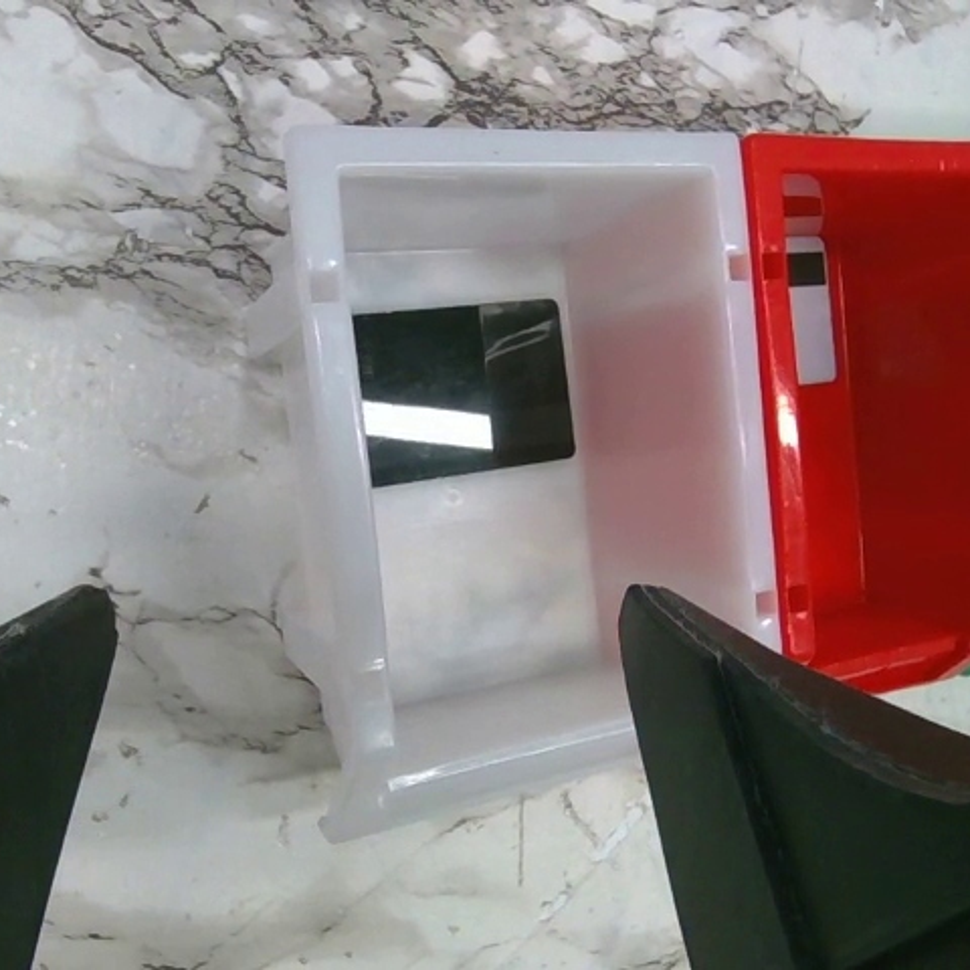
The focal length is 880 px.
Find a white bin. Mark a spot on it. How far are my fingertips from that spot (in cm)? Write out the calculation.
Where the fingertips would meet: at (370, 606), depth ~ 14.9 cm
White bin: at (465, 574), depth ~ 28.7 cm
Ahead = object depth - fingertip depth = 28.7 - 14.9 = 13.8 cm
Right of the fingertips ~ 2.4 cm
Down from the fingertips ~ 0.7 cm
Distance = sqrt(ahead**2 + right**2 + down**2) = sqrt(13.8**2 + 2.4**2 + 0.7**2) = 14.0 cm
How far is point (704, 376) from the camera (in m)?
0.237
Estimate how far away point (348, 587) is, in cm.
20.0
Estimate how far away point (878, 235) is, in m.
0.317
